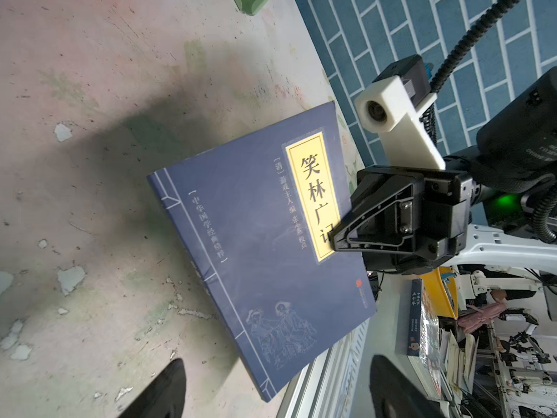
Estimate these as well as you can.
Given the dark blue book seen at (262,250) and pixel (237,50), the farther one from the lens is pixel (237,50).
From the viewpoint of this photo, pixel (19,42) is 16.8 centimeters away.
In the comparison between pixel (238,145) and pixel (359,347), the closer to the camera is pixel (238,145).
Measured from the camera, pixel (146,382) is 16.6 centimeters away.
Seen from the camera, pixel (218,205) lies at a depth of 15.2 centimeters.
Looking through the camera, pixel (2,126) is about 15.0 centimeters away.
